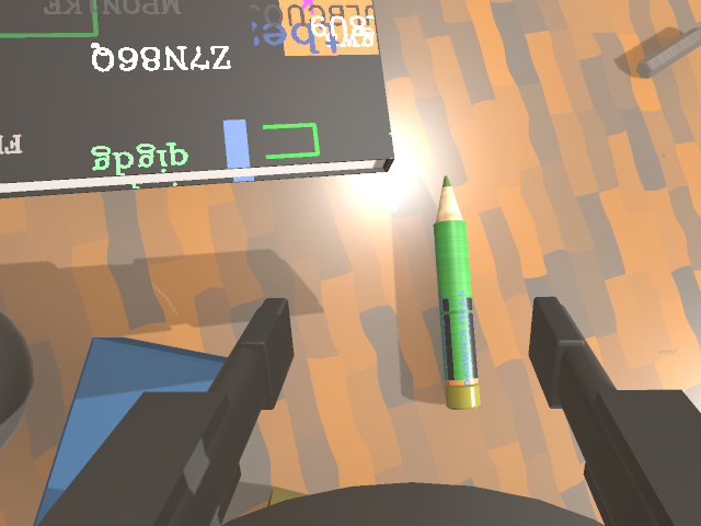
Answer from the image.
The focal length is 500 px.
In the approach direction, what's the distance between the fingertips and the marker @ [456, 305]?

3.3 centimeters

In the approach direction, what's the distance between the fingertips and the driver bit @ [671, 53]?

12.2 centimeters

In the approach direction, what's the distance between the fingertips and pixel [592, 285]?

6.3 centimeters

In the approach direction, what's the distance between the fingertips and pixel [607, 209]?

8.3 centimeters

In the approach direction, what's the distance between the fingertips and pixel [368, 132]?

5.8 centimeters

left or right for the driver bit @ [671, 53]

Right

